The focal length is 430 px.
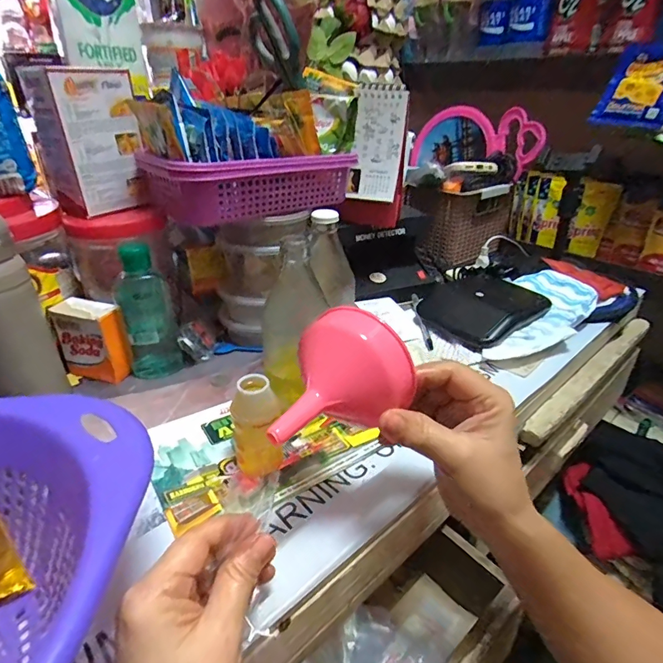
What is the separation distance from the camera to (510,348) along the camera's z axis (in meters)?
0.516

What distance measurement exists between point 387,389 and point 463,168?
0.562 meters

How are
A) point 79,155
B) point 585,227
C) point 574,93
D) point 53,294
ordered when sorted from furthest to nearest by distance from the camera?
point 585,227 → point 574,93 → point 53,294 → point 79,155

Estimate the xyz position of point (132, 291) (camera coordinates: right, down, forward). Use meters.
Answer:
(-0.205, -0.041, 0.440)

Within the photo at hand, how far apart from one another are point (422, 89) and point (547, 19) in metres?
0.248

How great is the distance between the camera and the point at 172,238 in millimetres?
525

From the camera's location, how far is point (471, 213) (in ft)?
2.343

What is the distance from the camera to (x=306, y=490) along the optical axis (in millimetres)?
350

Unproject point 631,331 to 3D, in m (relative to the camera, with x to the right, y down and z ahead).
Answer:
(0.451, 0.000, 0.644)

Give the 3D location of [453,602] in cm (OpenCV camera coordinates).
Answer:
(12.6, 28.0, 44.2)

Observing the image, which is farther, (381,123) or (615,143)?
(615,143)

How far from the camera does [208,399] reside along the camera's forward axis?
443 millimetres

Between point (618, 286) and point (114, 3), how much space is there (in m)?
0.786

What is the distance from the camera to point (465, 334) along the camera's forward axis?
20.73 inches

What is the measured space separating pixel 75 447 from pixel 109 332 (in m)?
0.222

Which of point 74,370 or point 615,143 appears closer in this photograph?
point 74,370

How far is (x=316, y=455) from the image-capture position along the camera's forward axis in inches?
15.15

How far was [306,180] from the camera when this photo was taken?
0.463 meters

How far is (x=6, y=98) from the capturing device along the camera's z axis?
384 mm

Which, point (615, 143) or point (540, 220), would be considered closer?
point (615, 143)

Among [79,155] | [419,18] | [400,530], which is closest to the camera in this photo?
[400,530]

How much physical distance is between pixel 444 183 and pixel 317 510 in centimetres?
55.8

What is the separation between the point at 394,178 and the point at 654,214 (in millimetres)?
460
